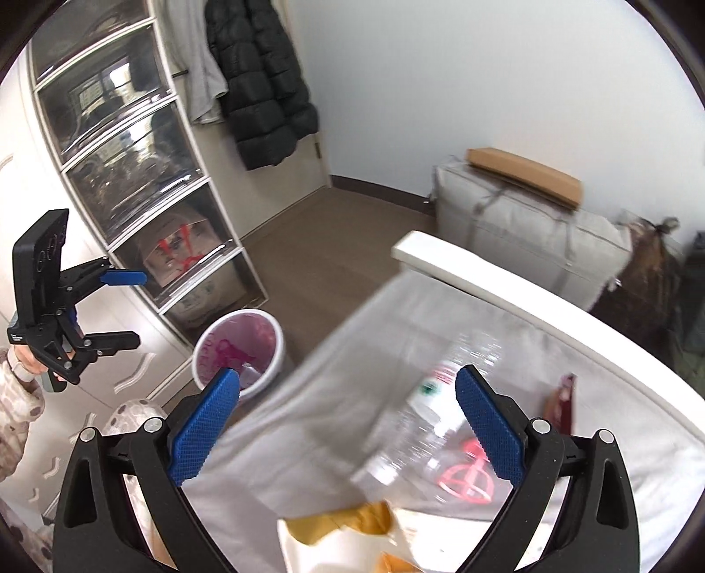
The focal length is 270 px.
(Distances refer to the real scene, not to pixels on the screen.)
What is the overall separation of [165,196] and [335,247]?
0.80m

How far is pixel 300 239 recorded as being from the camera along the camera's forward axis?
1.37m

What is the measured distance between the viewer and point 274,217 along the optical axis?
152.5cm

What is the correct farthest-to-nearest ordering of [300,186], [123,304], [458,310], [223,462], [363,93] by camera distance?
[300,186], [363,93], [123,304], [458,310], [223,462]

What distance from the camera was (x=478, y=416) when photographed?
0.276ft

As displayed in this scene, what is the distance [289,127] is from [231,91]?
0.36 meters

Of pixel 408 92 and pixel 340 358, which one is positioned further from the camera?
pixel 408 92

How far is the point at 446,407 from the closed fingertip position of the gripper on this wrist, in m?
0.17

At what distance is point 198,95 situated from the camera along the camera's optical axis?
777 mm

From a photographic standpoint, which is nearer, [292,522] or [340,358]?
[292,522]

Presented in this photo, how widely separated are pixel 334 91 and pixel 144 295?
1298 mm

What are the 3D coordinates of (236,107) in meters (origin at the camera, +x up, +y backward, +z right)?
(0.776, -0.858, -0.458)

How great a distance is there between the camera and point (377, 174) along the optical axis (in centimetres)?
138.6

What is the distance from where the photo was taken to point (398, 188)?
1.35 meters

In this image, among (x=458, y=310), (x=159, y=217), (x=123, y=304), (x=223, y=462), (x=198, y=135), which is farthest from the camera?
(x=198, y=135)

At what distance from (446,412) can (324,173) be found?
5.552ft

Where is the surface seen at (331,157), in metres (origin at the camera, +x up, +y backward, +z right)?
(0.857, -1.531, -0.098)

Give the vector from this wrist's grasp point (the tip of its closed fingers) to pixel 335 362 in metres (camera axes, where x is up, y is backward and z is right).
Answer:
(-0.057, -0.238, -0.016)

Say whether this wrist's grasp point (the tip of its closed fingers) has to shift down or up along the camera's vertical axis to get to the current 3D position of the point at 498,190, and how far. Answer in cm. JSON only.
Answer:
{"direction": "up", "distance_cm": 35.8}

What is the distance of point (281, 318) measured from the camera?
1038 mm

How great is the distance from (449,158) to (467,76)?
36.7 centimetres

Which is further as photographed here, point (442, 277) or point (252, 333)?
point (252, 333)

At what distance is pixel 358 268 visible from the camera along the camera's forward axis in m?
1.15

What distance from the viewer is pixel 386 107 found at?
40.78 inches

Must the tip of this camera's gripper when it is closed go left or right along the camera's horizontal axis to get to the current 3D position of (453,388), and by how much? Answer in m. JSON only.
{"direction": "right", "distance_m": 0.109}

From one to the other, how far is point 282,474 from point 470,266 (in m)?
0.41

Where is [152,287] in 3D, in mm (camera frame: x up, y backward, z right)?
(27, -745, -655)
